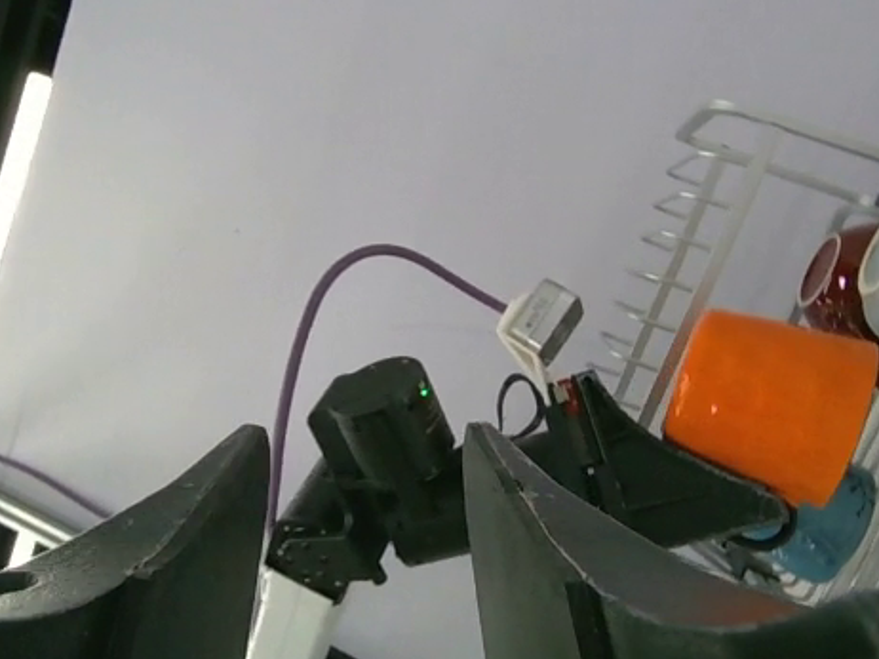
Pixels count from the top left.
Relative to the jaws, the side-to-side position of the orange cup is one hundred ninety millimetres right.
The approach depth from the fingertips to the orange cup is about one hundred twenty-four millimetres.
